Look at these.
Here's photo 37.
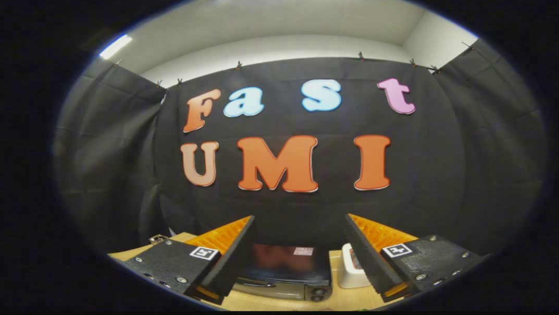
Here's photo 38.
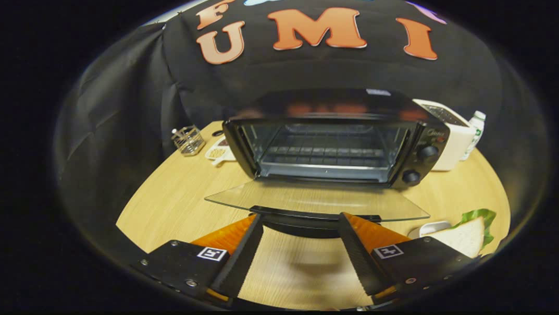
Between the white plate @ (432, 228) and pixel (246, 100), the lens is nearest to the white plate @ (432, 228).
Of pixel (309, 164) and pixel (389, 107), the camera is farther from pixel (309, 164).
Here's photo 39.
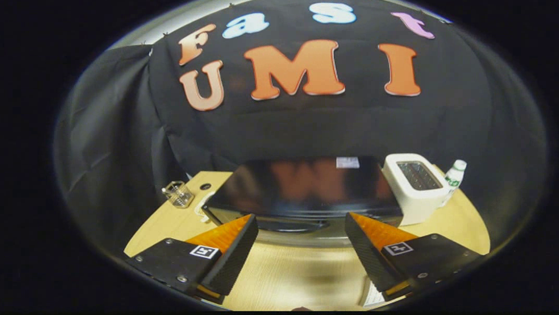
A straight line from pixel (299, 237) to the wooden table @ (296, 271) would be 0.100 m long.
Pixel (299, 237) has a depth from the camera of 0.362 m.
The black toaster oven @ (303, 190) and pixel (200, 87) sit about 0.689 m from each other.
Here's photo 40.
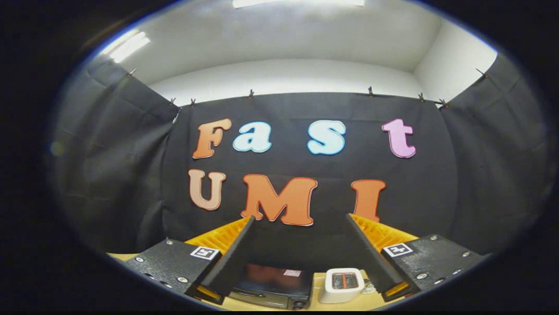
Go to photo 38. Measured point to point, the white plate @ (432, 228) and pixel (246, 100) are 0.876 m apart.
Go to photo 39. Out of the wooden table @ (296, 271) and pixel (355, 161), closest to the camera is the wooden table @ (296, 271).
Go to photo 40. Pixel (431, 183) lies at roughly 0.743 m from the camera.
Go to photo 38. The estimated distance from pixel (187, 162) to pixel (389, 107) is 0.669 m.
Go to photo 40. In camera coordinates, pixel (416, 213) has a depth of 0.704 m.
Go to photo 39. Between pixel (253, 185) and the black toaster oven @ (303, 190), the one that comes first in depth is the black toaster oven @ (303, 190).
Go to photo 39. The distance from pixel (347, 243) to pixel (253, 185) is 0.264 m.
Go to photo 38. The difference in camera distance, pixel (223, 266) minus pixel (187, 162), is -0.535 m.
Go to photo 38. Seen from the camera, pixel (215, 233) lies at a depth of 0.106 m.
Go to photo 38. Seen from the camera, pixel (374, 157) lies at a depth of 0.341 m.
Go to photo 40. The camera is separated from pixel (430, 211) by 0.681 m.
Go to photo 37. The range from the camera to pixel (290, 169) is 0.846 m.
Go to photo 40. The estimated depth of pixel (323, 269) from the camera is 0.629 m.
